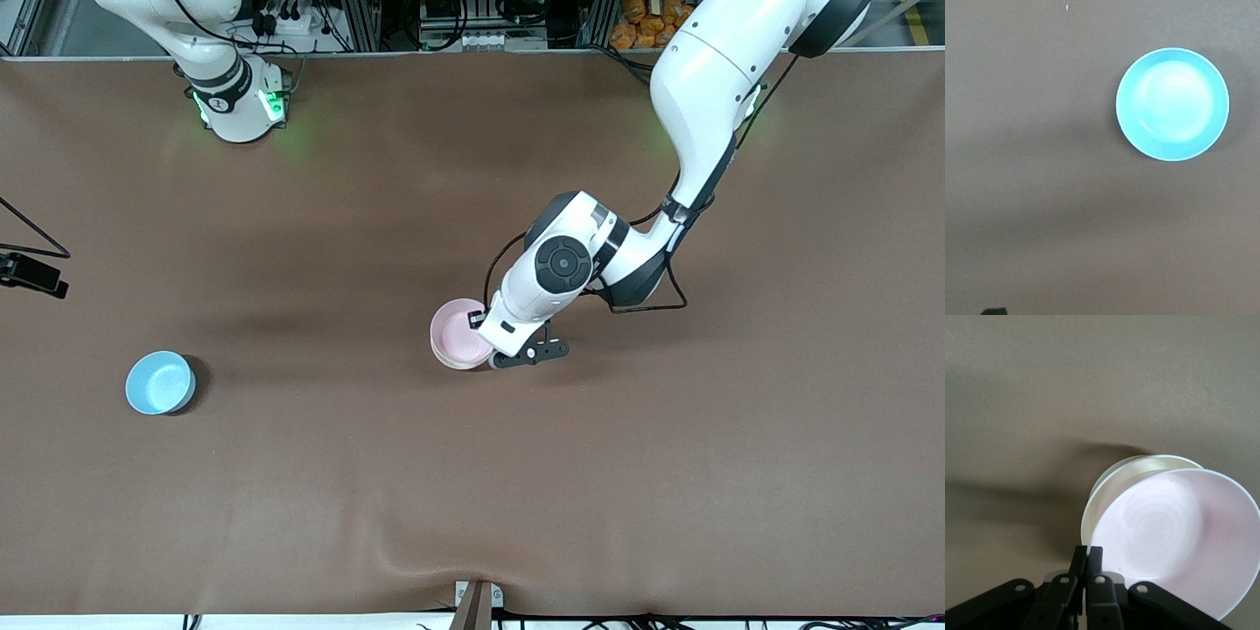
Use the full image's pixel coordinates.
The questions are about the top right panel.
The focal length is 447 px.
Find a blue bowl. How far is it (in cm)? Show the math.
Location: (1172, 103)
Edge pixels: (1115, 105), (1229, 105)
Span in the image = 1229 - 1115 = 114 px
Actual span ~ 12.5 cm
Distance = focal length * actual span / span in the image = 447 * 12.5 / 114 = 49.0 cm
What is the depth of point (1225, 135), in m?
0.521
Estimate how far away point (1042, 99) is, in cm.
51.6
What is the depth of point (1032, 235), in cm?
54.8
